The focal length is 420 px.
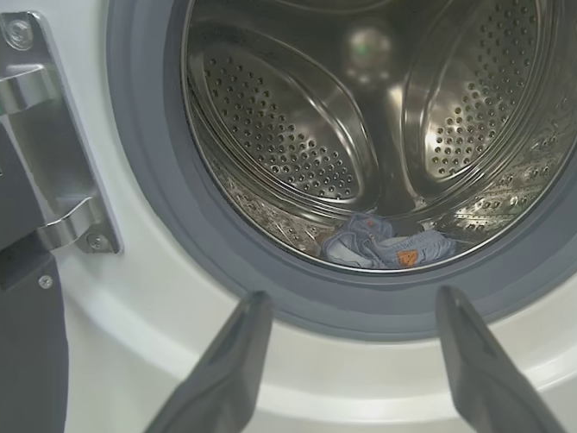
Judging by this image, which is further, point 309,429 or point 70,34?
point 309,429

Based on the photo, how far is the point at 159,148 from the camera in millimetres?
250

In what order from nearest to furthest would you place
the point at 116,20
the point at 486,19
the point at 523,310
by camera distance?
the point at 116,20 < the point at 523,310 < the point at 486,19

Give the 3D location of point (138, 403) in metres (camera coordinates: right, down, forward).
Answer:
(-0.110, 0.138, 0.331)

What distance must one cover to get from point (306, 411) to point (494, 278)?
179 millimetres

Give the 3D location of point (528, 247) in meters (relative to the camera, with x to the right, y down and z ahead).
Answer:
(0.173, 0.023, 0.287)

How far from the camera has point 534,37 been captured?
468 mm

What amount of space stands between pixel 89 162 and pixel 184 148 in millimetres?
50

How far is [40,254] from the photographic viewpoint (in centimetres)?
23.9

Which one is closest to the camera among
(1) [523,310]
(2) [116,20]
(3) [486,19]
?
(2) [116,20]

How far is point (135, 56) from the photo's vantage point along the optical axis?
0.224m

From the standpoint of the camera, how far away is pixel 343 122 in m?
0.547

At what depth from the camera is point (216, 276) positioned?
0.957ft

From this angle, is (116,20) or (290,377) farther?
(290,377)

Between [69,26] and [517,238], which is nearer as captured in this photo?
[69,26]

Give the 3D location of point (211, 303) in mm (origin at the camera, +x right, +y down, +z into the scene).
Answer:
(-52, 60, 303)

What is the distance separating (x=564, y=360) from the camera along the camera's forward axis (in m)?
0.302

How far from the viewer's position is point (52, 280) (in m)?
0.242

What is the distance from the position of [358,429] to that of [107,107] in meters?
0.296

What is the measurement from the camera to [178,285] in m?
0.297

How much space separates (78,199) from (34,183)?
30 millimetres

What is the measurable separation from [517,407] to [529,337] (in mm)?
286

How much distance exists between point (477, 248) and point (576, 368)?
0.121 meters
